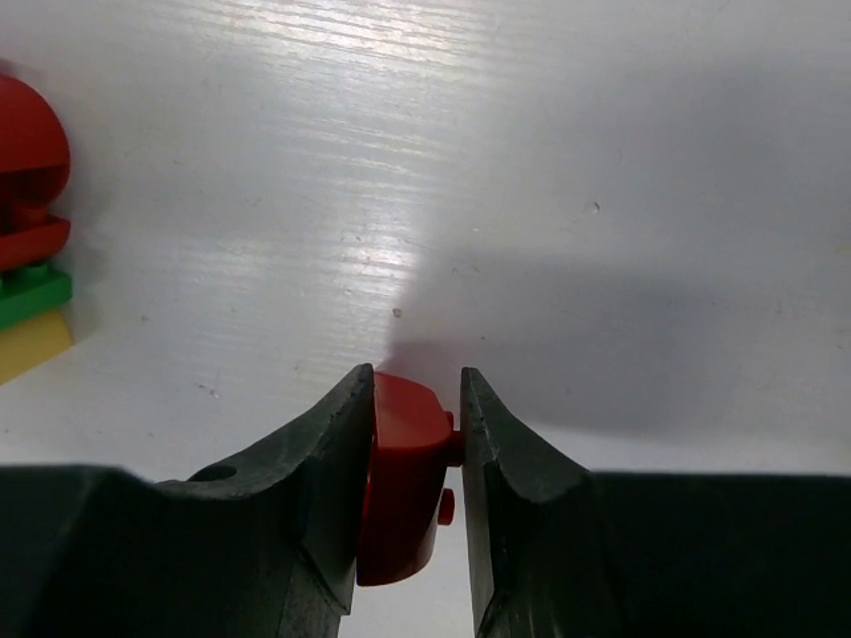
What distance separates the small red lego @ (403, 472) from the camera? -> It's about 119 mm away.
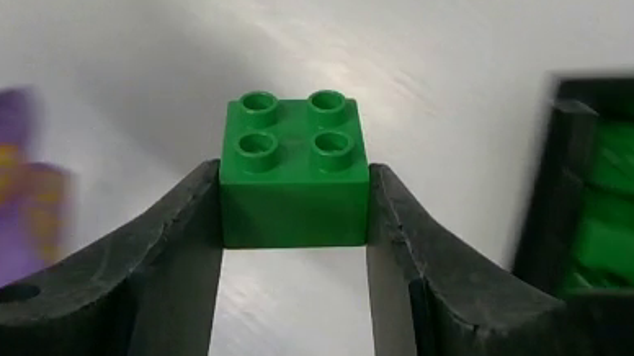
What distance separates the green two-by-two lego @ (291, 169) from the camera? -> It's about 142 mm away.
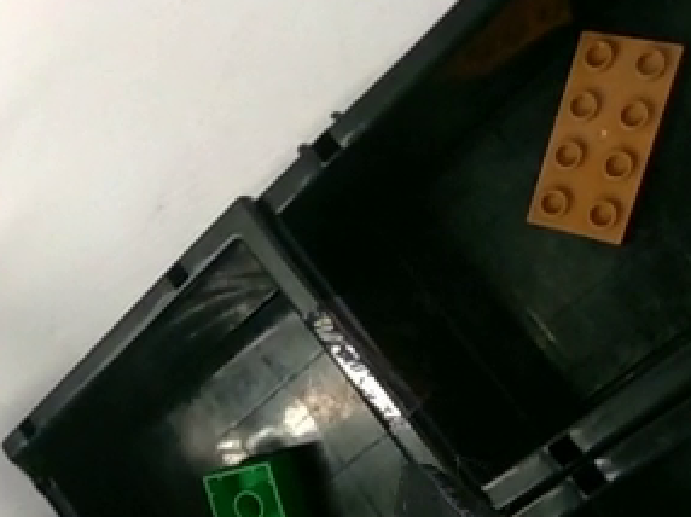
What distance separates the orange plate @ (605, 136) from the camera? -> It's about 307 mm away.
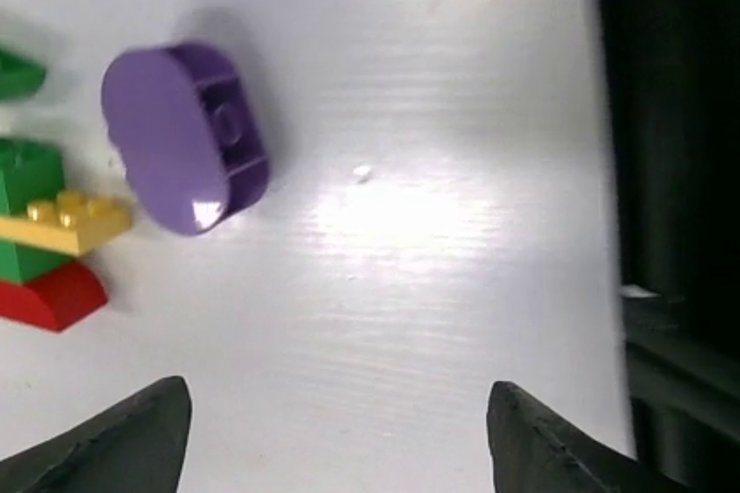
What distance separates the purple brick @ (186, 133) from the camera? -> It's about 222 mm away.
